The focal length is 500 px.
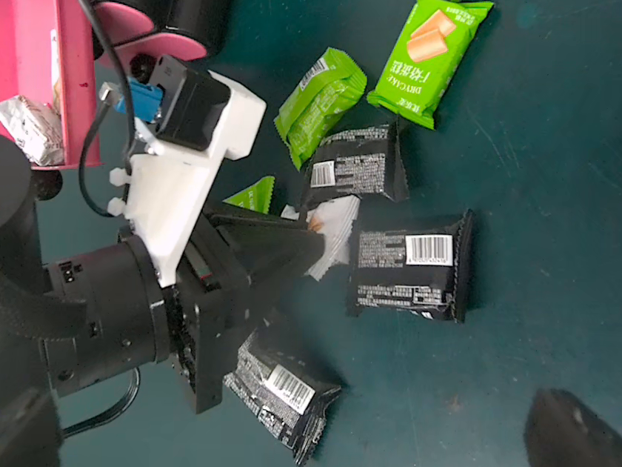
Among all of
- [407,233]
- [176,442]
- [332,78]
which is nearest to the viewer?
[407,233]

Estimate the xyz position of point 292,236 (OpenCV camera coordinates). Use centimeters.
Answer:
(-1.2, -0.1, 30.3)

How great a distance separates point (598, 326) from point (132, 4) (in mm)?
384

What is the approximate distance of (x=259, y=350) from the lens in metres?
0.340

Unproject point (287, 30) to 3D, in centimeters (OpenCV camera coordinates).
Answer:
(-2.0, -16.3, 40.5)

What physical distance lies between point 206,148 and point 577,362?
0.636 feet

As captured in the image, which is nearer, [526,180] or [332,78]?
[526,180]

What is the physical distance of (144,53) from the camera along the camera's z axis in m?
0.478

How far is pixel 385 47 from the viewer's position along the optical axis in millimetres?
338

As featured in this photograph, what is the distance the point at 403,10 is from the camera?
13.12 inches

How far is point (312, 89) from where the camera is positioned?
0.348m

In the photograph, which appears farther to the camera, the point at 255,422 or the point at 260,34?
the point at 260,34

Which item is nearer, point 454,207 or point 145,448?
point 454,207

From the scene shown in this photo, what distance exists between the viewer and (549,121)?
268 mm

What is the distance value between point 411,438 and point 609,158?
0.556ft

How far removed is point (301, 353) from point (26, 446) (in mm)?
266

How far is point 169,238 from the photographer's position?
23.5cm

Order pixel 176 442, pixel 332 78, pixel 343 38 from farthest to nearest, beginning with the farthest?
pixel 176 442 > pixel 343 38 > pixel 332 78

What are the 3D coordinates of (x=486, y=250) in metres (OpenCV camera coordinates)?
(0.094, 0.006, 0.281)

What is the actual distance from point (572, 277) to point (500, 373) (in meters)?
0.057

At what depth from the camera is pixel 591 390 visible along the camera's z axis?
0.245 meters

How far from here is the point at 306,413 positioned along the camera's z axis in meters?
0.322

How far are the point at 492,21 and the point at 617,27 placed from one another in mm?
66
